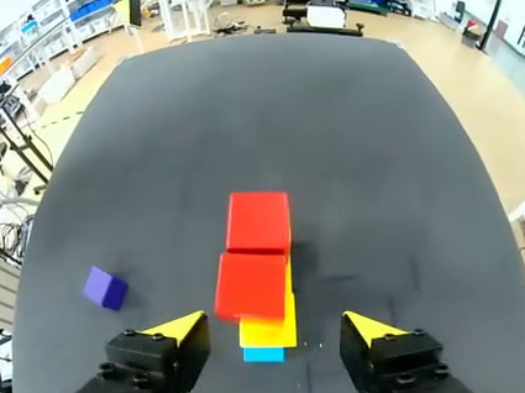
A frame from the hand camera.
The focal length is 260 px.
(1) Is the red cube at pixel column 257, row 230's width under 10 millimetres? Return a boolean.
Solution: False
(2) What's the camera's distance to the red cube at pixel column 257, row 230 (mm)?
Solution: Its depth is about 122 millimetres.
